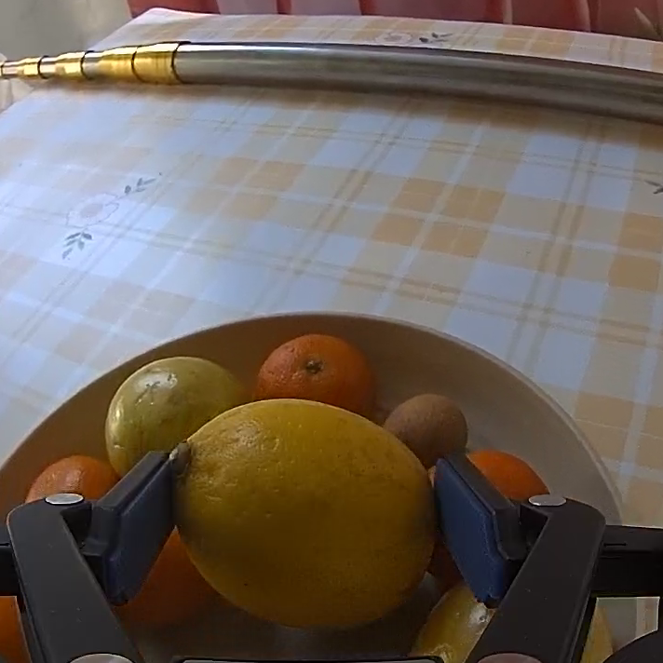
If the kiwi drifted to the right in the image, would it gain clearance from the yellow-green round fruit at <176, 395>?
Yes.
Suppose the image were accidentally flipped horizontally. Would the yellow-green round fruit at <176, 395> then show up to the right or left of the kiwi?
Right.
To get the bowl at <512, 416> out of the picture by the longest sideways route, do I slide it left or right?
Left.
Is it false that the bowl at <512, 416> sits left of the photo's centre?
Yes.
